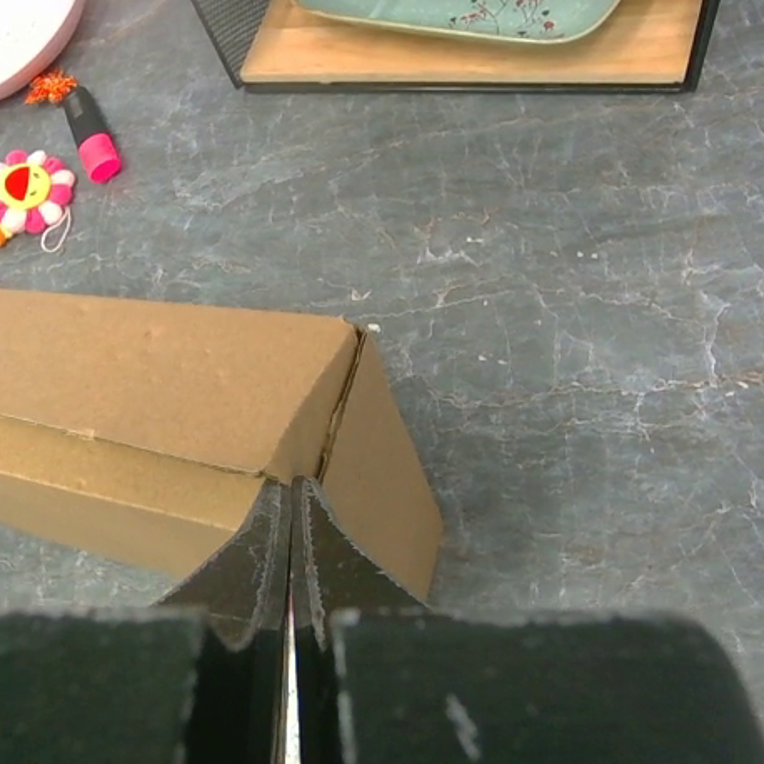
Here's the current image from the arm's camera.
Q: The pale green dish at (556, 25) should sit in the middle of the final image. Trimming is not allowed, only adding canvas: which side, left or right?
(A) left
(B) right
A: (B) right
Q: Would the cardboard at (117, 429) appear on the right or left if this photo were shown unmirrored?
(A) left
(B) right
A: (A) left
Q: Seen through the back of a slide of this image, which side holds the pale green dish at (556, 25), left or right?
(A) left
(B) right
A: (A) left
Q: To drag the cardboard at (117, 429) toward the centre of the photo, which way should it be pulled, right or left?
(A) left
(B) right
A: (B) right
